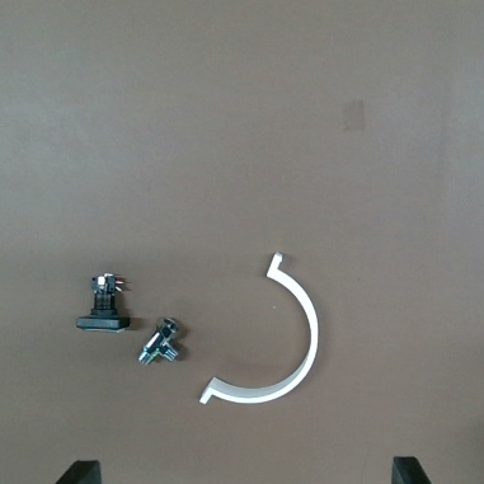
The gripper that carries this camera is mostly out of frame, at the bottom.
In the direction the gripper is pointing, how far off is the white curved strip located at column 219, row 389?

0.399 m or so.

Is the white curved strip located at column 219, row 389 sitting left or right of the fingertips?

Left, I think.

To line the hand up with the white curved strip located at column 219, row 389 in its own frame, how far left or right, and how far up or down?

Move 0.062 m left and 0.095 m down.

